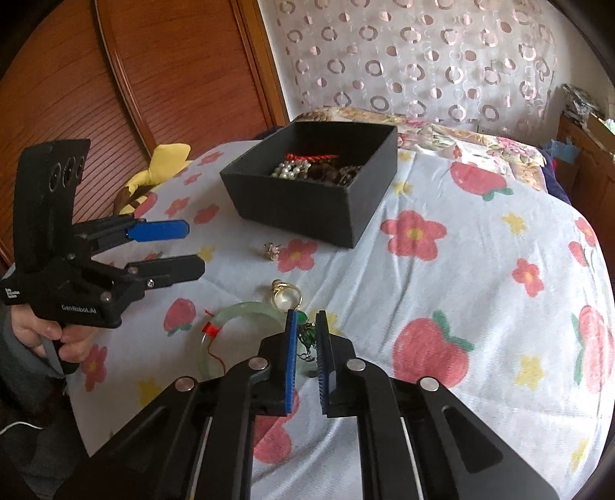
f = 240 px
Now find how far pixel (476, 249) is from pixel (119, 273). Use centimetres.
24.4

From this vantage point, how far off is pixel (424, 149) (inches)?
29.5

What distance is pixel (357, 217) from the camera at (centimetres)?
16.0

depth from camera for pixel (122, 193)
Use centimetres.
49.9

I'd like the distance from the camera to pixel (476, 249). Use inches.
5.9

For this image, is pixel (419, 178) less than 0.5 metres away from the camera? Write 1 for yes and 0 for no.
1

